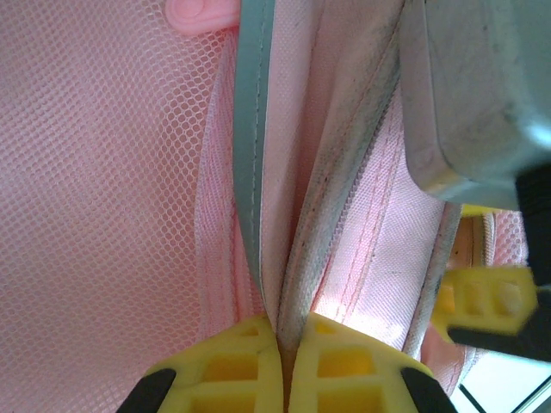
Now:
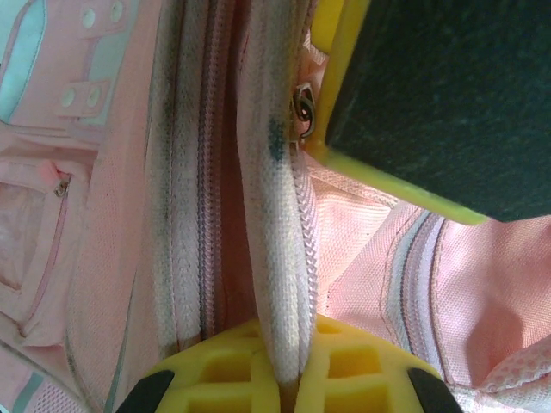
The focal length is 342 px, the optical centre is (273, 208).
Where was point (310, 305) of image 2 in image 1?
moved
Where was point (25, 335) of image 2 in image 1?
out of view
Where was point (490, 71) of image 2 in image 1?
moved
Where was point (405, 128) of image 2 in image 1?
moved
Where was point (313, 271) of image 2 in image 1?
moved
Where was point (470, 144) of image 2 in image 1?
moved
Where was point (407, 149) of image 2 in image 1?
moved
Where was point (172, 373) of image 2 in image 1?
on the gripper
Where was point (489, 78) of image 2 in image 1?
moved
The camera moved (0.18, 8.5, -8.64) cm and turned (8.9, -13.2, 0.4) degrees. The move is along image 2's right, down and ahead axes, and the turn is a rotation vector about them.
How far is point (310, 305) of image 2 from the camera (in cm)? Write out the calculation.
In image 1: it moved, so can't triangulate
Depth by eye: about 6.9 cm
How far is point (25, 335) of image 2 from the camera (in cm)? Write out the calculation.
In image 1: out of view, so can't triangulate
Depth by eye: about 20.5 cm
